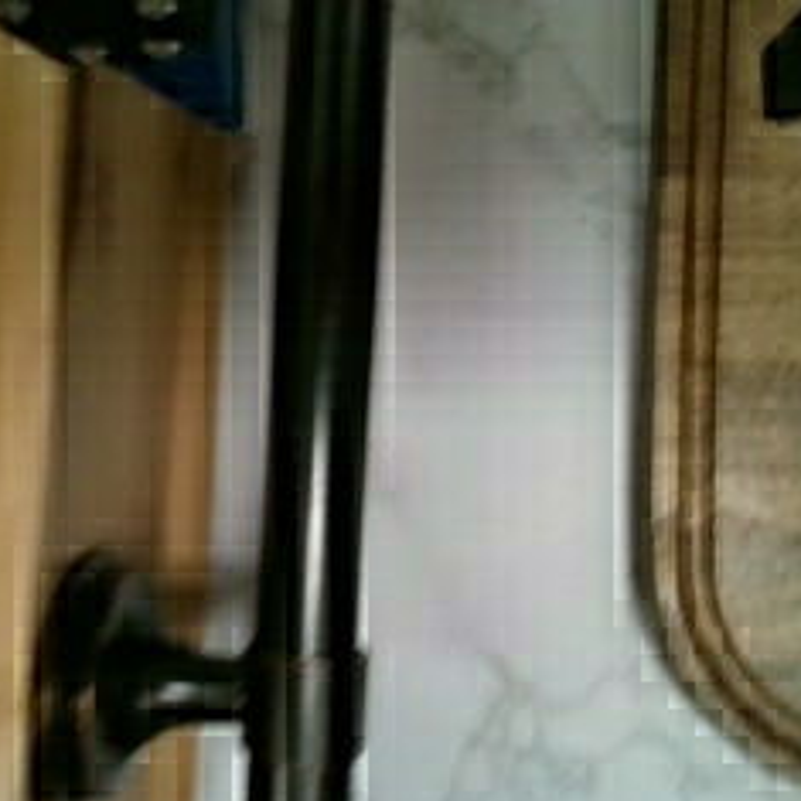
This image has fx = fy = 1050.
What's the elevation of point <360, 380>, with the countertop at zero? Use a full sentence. Relative to the countertop, the height of point <360, 380> is 8.5 centimetres.
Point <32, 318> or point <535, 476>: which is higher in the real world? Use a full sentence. The one that's higher is point <32, 318>.
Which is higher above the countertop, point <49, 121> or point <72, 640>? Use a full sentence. The one that's higher is point <49, 121>.
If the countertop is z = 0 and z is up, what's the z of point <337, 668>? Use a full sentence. Point <337, 668> is 8.9 centimetres above the countertop.
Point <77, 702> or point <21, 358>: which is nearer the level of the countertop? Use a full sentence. Of point <77, 702> and point <21, 358>, point <77, 702> is lower.
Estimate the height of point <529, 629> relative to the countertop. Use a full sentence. Point <529, 629> is 0.0 centimetres above the countertop.
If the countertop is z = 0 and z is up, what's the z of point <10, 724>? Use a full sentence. Relative to the countertop, the height of point <10, 724> is 13.1 centimetres.
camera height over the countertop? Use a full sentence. The camera is 29.3 centimetres above the countertop.
